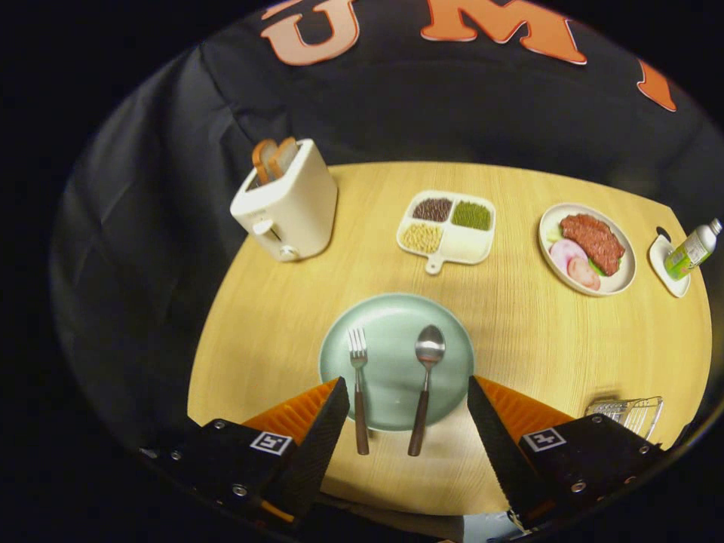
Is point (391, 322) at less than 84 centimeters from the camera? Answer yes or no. yes
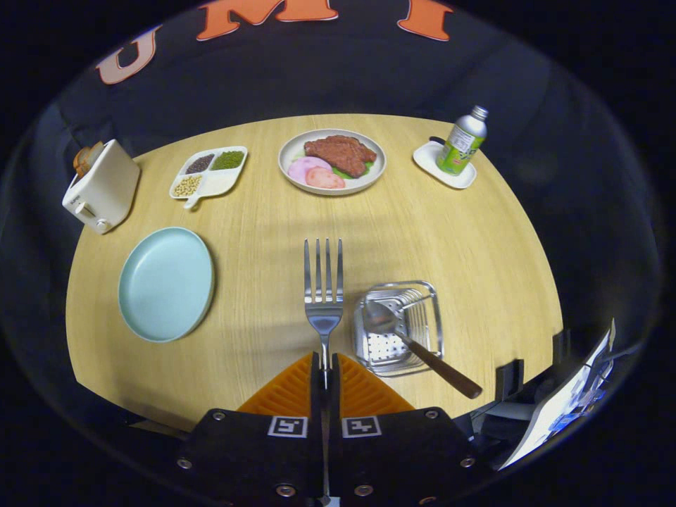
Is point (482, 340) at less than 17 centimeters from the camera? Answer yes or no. no
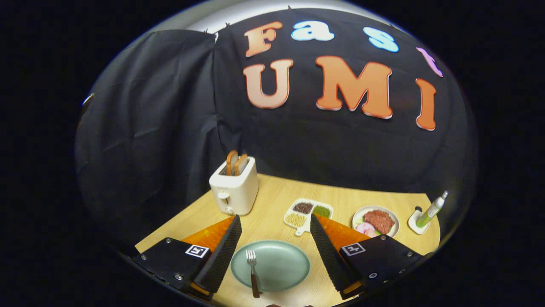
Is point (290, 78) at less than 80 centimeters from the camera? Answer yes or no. yes
